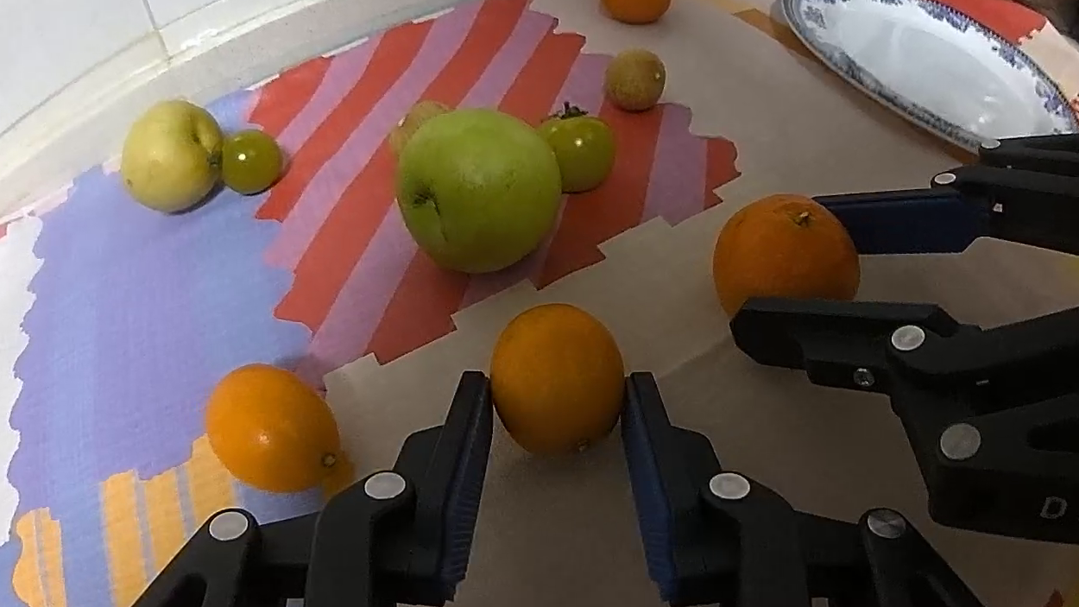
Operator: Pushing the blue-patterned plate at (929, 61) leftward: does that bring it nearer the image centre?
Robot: yes
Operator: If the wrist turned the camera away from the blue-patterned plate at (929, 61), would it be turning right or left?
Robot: left
